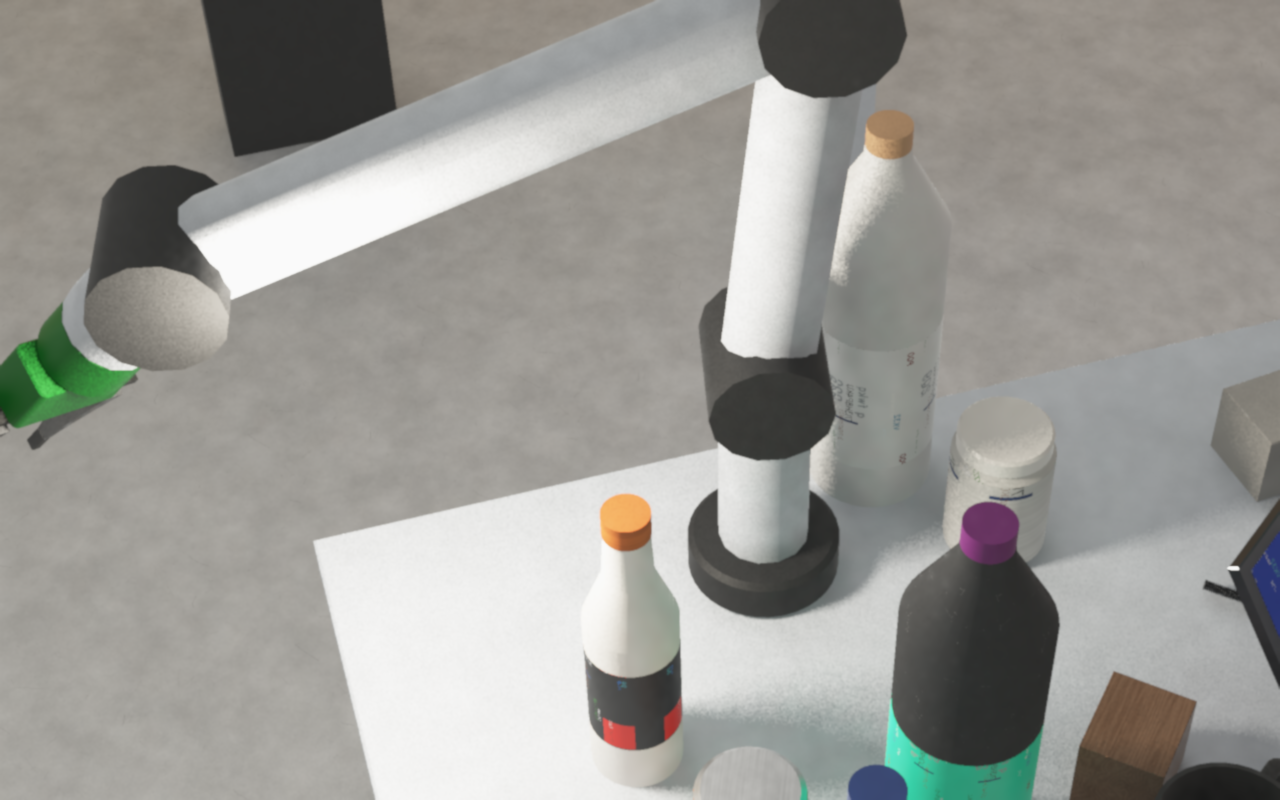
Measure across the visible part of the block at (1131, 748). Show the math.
Physical size ≈ 5.9 cm
Edge pixels: (1085, 732), (1178, 766)
Size in the image = sqrt((1178 - 1085)^2 + (766 - 732)^2) = 99 px
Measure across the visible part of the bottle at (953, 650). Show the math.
Physical size ≈ 8.6 cm
Edge pixels: (895, 646), (1054, 659)
Size in the image = sqrt((1054 - 895)^2 + (659 - 646)^2) = 160 px
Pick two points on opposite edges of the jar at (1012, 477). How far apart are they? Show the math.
Physical size ≈ 6.9 cm
Edge pixels: (948, 468), (1052, 484)
Size in the image = sqrt((1052 - 948)^2 + (484 - 468)^2) = 105 px
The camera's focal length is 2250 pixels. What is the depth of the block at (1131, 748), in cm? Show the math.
Depth = focal length * physical size / size in the image = 2250 * 5.9 / 99 = 134.1 cm
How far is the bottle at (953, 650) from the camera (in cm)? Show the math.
Depth = focal length * physical size / size in the image = 2250 * 8.6 / 160 = 120.9 cm
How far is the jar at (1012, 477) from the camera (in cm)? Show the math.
Depth = focal length * physical size / size in the image = 2250 * 6.9 / 105 = 147.9 cm
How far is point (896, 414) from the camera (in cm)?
153.5
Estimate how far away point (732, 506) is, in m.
1.495
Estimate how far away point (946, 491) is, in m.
1.549
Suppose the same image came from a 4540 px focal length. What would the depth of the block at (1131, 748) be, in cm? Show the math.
Depth = focal length * physical size / size in the image = 4540 * 5.9 / 99 = 270.6 cm
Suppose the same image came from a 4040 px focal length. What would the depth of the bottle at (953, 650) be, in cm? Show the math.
Depth = focal length * physical size / size in the image = 4040 * 8.6 / 160 = 217.2 cm
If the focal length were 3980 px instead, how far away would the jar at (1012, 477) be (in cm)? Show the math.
Depth = focal length * physical size / size in the image = 3980 * 6.9 / 105 = 261.5 cm
